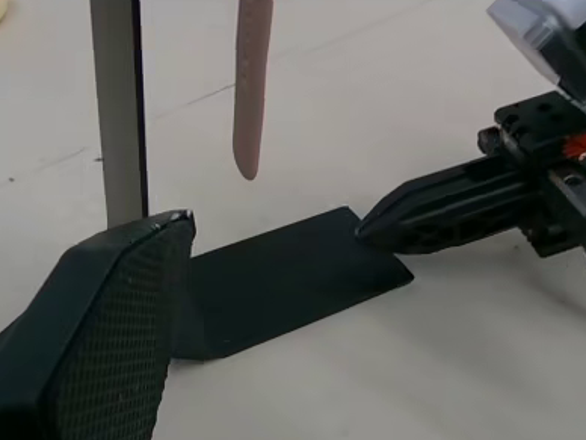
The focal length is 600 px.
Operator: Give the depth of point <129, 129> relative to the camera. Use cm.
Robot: 15.6 cm
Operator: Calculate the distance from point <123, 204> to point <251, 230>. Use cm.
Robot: 11.5 cm
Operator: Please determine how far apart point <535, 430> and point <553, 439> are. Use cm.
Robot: 0.7 cm
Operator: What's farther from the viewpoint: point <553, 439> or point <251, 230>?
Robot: point <251, 230>
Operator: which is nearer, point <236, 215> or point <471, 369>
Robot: point <471, 369>
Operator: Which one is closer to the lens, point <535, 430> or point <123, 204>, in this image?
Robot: point <123, 204>
